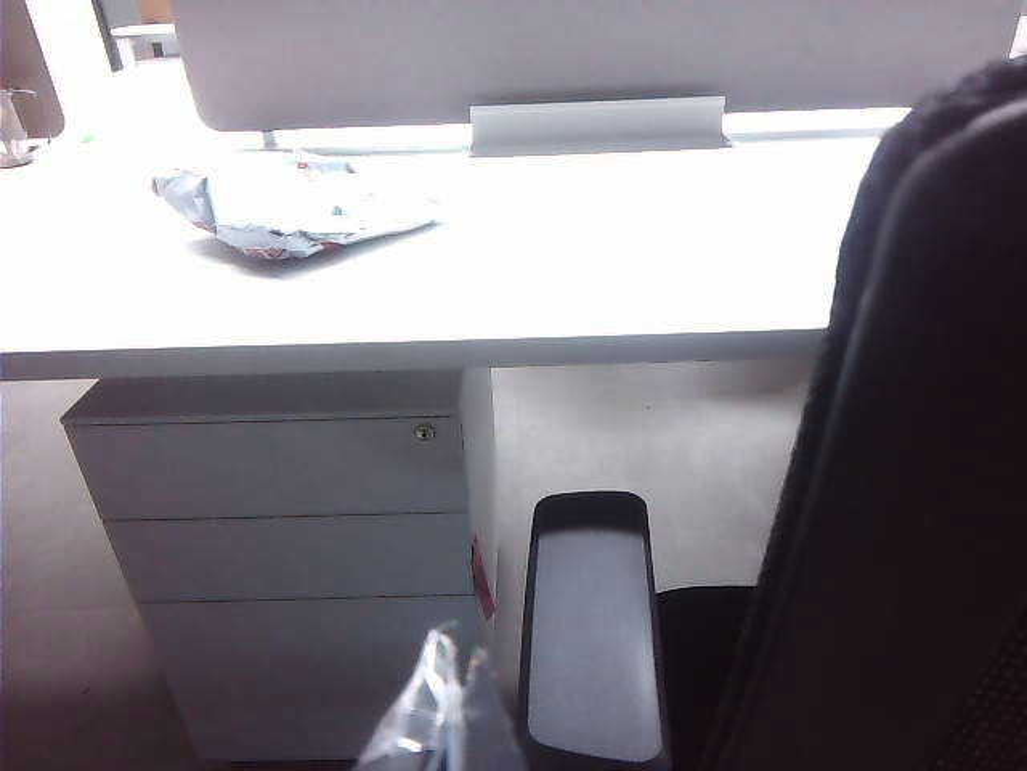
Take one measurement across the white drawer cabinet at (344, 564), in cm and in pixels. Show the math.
Actual size ~ 39.9 cm
Edge pixels: (125, 573), (470, 560)
Apparent size = sqrt((470 - 125)**2 + (573 - 560)**2) = 345 px
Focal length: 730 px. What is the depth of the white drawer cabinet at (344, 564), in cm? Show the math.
Depth = focal length * actual size / apparent size = 730 * 39.9 / 345 = 84.4 cm
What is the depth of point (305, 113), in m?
1.108
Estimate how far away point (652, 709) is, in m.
0.397
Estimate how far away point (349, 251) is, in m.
0.704
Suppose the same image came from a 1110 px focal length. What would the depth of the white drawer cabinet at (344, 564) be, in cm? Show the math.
Depth = focal length * actual size / apparent size = 1110 * 39.9 / 345 = 128.4 cm
